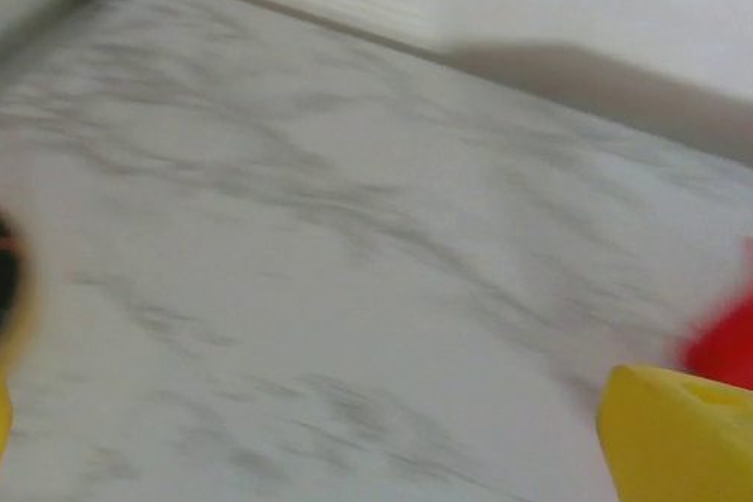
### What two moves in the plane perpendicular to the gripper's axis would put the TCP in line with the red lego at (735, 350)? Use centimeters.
21.6 cm to the right; 13.2 cm down

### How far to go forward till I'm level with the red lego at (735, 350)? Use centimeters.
about 15.4 cm

